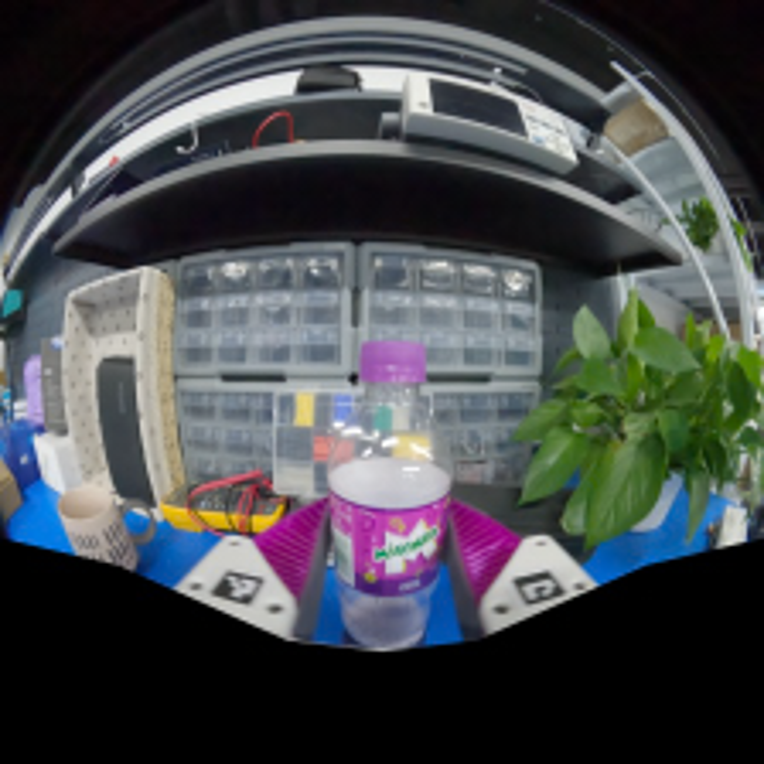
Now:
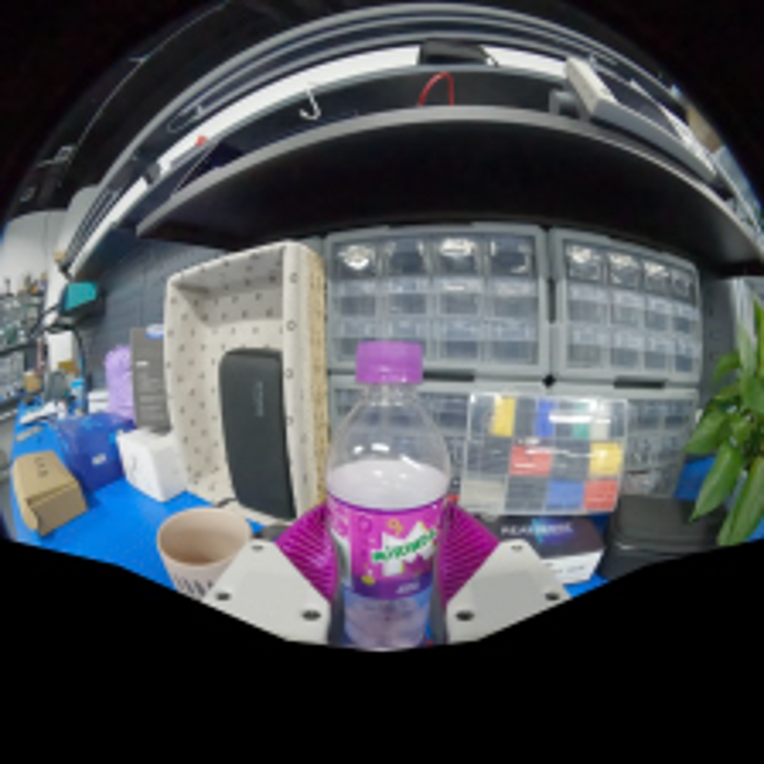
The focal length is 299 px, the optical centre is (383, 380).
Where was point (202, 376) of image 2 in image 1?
[89, 383]
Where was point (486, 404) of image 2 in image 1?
[288, 400]
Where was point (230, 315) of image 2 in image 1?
[108, 328]
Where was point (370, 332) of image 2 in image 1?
[204, 342]
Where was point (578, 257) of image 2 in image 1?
[386, 267]
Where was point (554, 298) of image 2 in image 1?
[358, 305]
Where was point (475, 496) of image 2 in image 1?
[288, 481]
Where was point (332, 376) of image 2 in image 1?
[178, 380]
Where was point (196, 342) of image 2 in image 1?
[84, 352]
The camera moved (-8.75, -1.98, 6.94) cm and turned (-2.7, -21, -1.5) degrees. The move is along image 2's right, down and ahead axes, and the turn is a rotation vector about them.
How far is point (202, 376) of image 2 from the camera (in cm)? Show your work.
Match in image 1: (89, 383)
Lens distortion: too large to triangulate
Depth by eye ≈ 42.8 cm
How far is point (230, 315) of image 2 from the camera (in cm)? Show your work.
Match in image 1: (108, 328)
Lens distortion: too large to triangulate
Depth by eye ≈ 40.3 cm
